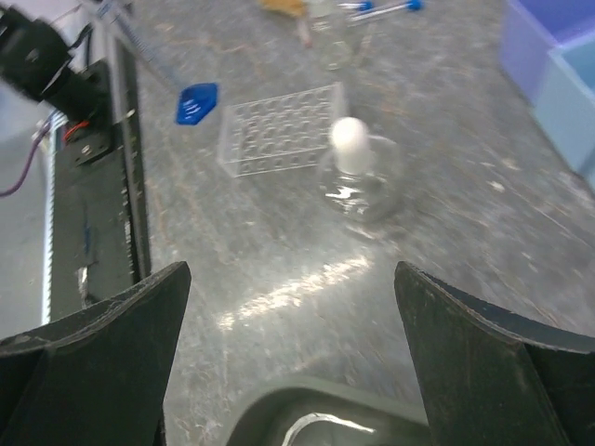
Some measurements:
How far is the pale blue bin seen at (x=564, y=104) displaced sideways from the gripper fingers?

It's 20.7 centimetres to the right.

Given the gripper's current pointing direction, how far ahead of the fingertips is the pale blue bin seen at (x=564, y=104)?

16.3 centimetres more.

